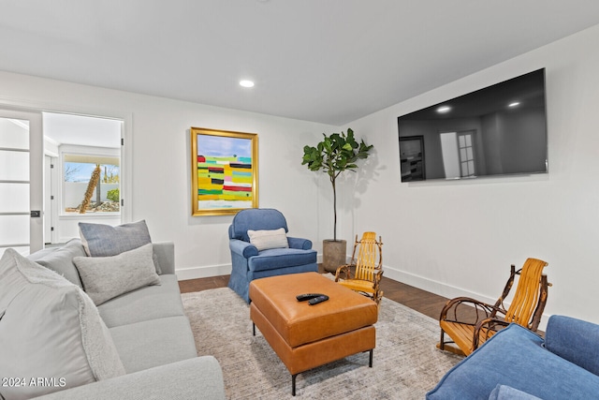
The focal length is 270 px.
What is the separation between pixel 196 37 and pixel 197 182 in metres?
2.08

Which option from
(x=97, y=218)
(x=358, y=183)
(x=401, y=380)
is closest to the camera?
(x=401, y=380)

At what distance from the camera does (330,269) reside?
4242mm

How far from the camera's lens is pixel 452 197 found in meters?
3.21

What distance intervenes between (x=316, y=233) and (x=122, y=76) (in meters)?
3.62

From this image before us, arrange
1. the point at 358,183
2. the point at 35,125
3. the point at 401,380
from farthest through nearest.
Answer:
the point at 358,183
the point at 35,125
the point at 401,380

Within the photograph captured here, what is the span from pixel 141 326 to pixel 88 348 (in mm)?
840

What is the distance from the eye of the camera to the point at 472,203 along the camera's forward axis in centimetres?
300

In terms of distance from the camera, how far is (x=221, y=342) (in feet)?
7.11

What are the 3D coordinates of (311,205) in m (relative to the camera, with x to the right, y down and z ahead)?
(0.21, 0.10, 4.85)

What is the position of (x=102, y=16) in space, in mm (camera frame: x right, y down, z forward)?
(-1492, -1389, 2033)

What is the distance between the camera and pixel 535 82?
2.35m

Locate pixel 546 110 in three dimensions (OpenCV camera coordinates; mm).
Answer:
(2145, -782, 2336)

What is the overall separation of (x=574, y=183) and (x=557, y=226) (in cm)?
39

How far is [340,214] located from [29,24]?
14.8 feet

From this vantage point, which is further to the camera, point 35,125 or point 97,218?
point 97,218

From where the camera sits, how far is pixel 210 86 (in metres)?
3.33

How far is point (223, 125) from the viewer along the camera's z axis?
4.14 meters

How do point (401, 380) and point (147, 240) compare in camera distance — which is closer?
point (401, 380)

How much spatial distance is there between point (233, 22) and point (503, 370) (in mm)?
2628

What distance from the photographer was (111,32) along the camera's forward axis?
7.30 ft

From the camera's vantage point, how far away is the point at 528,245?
2551 mm

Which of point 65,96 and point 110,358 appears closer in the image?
point 110,358
